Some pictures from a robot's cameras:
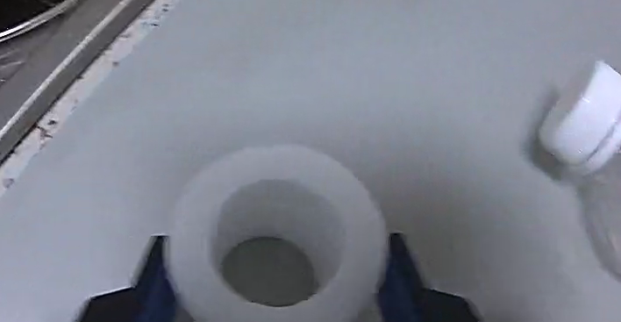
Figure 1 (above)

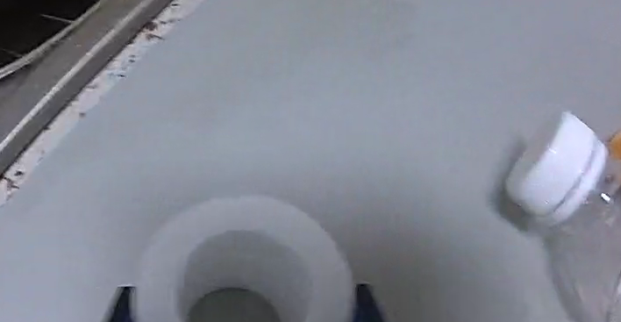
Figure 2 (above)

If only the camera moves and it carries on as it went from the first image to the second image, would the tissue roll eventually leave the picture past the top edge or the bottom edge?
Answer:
the bottom edge
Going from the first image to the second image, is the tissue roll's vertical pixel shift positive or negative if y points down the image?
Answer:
positive
